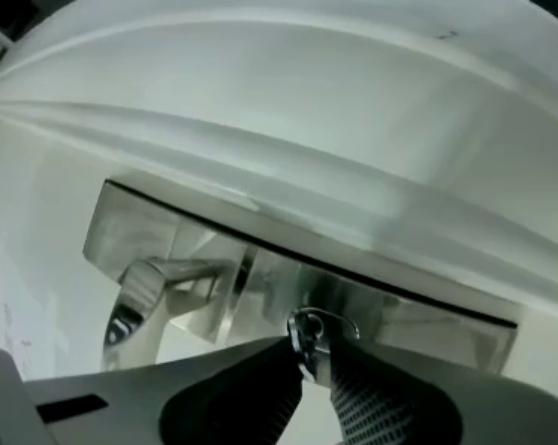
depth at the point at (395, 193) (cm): 9
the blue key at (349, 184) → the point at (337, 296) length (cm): Not in the image
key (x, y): (310, 326)
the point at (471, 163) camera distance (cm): 8
